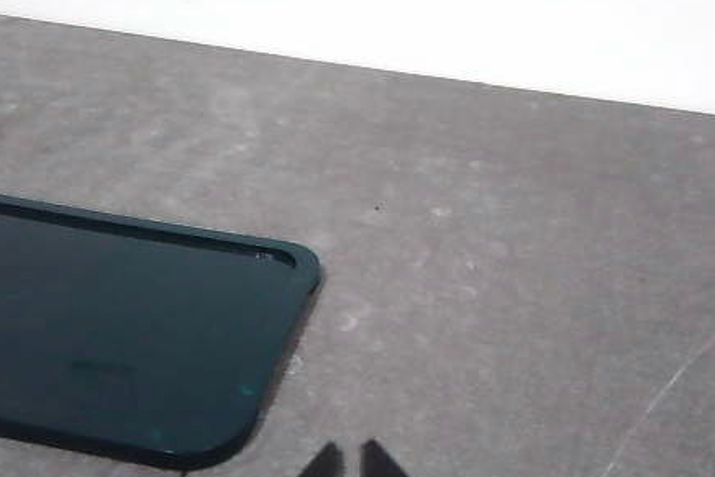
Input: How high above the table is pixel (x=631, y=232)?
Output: 0.000 meters
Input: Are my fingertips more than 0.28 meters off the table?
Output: no
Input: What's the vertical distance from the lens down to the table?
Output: 0.208 meters
